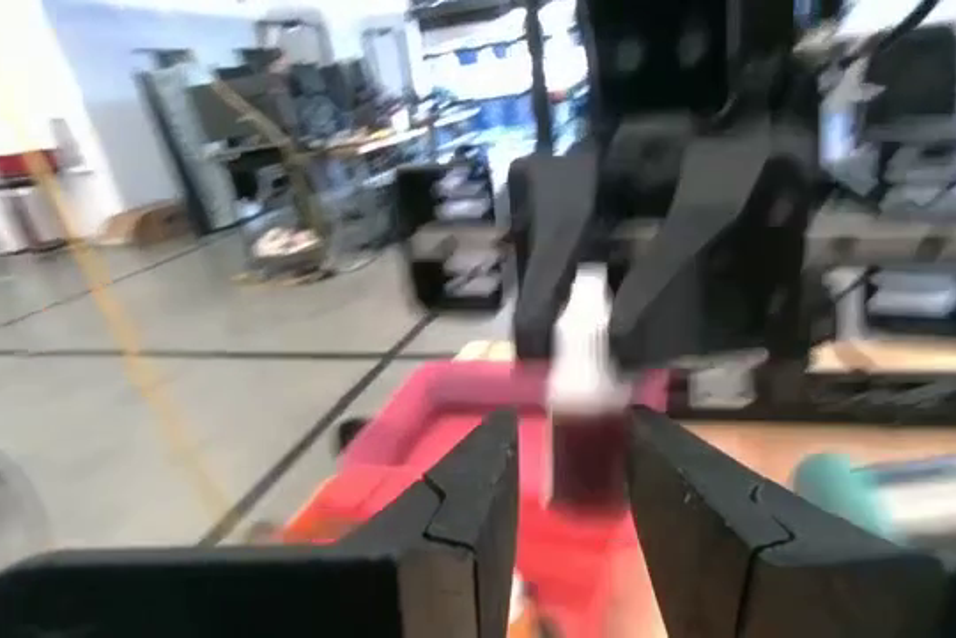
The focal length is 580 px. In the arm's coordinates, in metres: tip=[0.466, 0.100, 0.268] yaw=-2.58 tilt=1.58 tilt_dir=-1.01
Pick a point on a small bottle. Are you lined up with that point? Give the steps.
Small bottle: at (583, 412)
Spot straight below the gripper: (567, 425)
Error right in the image ≈ 0.003 m
Error up in the image ≈ -0.001 m
Image right, in the arm's axes = (cos(yaw), sin(yaw)) = (cos(-2.58), sin(-2.58)) = (-0.846, -0.533)
Image up, in the arm's axes = (-sin(yaw), cos(yaw)) = (0.533, -0.846)
Move = error right × image right + error up × image up = 0.003 × (-0.846, -0.533) + (-0.001) × (0.533, -0.846) = (-0.003, -0.001) m
New position = tip + move = (0.466, 0.100) + (-0.003, -0.001) = (0.463, 0.099) m
Length of the move = √((-0.003)² + (-0.001)²) = 0.003 m
Lined up (within 0.02 m)? 0.003 < 0.02, so yes
